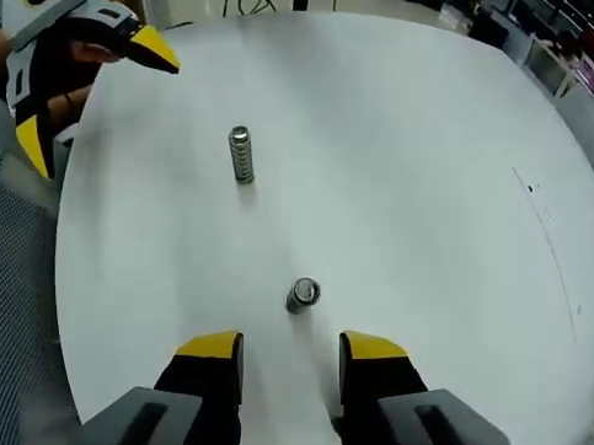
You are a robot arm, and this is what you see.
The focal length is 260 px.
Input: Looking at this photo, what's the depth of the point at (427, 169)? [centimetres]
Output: approx. 24.9 cm
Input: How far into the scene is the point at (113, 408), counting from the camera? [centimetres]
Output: approx. 4.3 cm
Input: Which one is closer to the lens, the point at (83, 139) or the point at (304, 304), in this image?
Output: the point at (304, 304)
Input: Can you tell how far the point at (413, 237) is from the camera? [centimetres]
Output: approx. 21.2 cm
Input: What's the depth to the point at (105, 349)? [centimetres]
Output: approx. 14.3 cm
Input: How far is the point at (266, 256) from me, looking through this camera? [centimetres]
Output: approx. 19.2 cm
